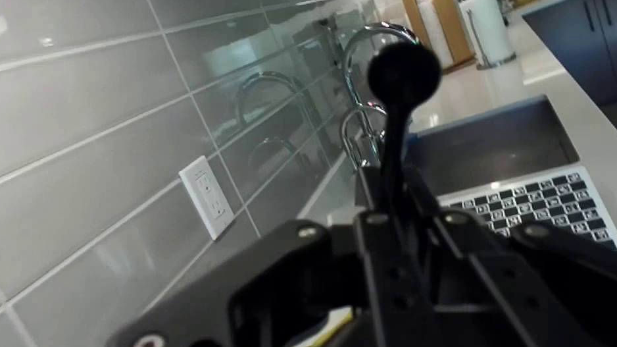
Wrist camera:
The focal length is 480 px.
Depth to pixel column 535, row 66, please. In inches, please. 69.0 in
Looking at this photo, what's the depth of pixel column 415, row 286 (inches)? 3.8 in
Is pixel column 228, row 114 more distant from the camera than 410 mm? yes
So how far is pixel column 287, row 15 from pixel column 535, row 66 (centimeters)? 104.6 cm
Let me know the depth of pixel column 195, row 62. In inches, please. 30.7 in
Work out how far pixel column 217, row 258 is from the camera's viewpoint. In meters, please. 0.704 m
